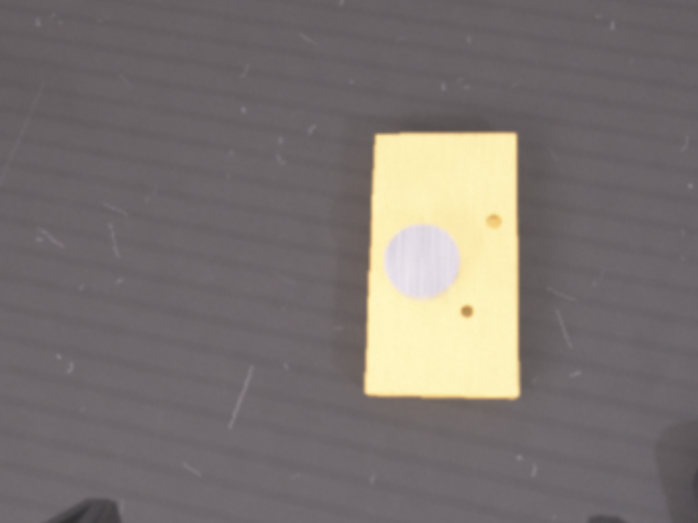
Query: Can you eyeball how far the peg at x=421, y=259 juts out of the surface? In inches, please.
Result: 0.3
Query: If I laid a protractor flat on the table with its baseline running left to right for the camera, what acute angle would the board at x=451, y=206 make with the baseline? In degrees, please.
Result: 87
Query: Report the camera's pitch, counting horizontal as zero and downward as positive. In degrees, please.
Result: 72
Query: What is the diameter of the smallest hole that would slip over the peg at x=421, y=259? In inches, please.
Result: 1.2
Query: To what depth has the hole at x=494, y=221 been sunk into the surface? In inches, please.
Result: 0.2
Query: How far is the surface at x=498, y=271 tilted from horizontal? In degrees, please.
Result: 0
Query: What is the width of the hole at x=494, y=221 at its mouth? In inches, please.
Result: 0.3
